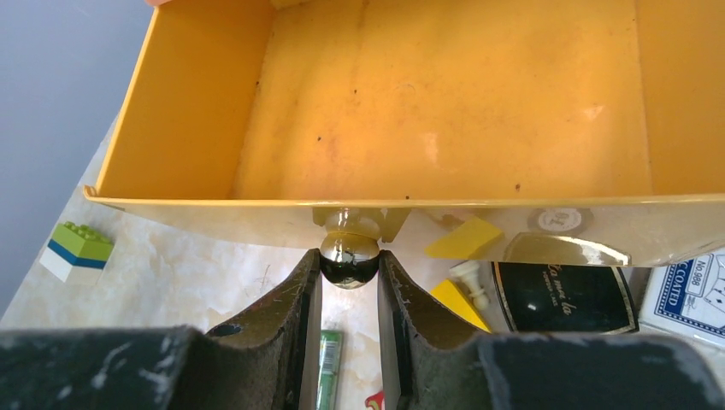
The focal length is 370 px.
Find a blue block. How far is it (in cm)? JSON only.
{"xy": [76, 260], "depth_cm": 38.7}
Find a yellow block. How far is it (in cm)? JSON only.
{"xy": [446, 292], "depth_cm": 23.0}
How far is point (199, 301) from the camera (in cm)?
34.2
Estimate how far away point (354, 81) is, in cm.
21.5
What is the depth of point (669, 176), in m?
0.14
